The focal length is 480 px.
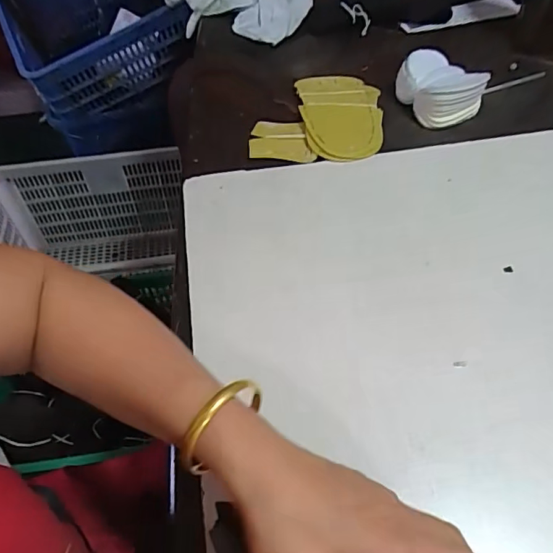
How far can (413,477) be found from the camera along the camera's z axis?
34.9cm

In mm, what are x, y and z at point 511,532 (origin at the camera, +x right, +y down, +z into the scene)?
(163, 178, 319)

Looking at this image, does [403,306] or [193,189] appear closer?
[403,306]

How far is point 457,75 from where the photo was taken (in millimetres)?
651

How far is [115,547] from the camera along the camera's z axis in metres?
0.39

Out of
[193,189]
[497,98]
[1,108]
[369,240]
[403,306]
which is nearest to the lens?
[403,306]

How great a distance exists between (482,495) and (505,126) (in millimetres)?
460

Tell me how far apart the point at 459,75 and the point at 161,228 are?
1.12 meters

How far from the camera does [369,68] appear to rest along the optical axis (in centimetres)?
72.7

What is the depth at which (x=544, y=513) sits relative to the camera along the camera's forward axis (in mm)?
325

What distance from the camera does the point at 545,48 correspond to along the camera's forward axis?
2.627ft

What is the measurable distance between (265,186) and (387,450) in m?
0.32

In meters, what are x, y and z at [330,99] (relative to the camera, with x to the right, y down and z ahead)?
(0.070, -0.229, 0.659)

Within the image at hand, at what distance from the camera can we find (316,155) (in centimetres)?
59.2

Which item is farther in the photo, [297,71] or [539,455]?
[297,71]

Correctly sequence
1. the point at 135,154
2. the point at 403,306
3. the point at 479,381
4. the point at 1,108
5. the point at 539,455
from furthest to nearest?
the point at 1,108 > the point at 135,154 > the point at 403,306 > the point at 479,381 > the point at 539,455

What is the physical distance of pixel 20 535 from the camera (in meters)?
0.19

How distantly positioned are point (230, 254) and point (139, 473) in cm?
25.8

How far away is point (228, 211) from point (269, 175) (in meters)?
0.07

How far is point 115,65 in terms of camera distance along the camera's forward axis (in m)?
1.47

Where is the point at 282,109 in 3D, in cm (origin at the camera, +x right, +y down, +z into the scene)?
(0.8, -21.7, 66.1)

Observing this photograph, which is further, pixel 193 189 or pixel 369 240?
pixel 193 189

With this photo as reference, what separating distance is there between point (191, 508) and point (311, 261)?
26.5cm
